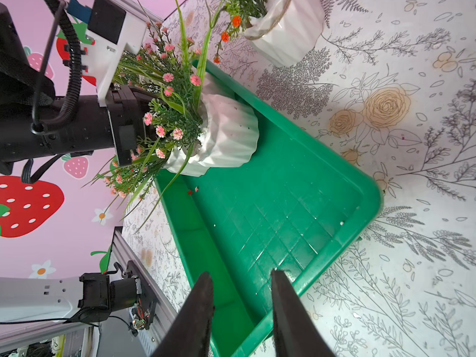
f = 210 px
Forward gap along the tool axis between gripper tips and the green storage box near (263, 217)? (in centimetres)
Roughly 17.1 cm ahead of the tips.
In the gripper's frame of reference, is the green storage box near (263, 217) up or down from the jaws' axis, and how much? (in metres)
Move the gripper 0.103 m down.
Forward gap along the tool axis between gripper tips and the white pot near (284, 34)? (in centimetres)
Roughly 22.6 cm ahead of the tips.
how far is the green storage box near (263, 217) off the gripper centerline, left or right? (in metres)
That's 0.031 m to the right.
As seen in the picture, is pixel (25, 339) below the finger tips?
Yes.
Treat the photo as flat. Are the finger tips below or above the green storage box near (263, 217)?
In the photo, the finger tips are below the green storage box near (263, 217).
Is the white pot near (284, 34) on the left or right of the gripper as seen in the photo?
I'd say right.
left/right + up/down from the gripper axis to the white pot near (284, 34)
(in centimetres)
Move the gripper 5.0 cm to the right and 10.6 cm up.
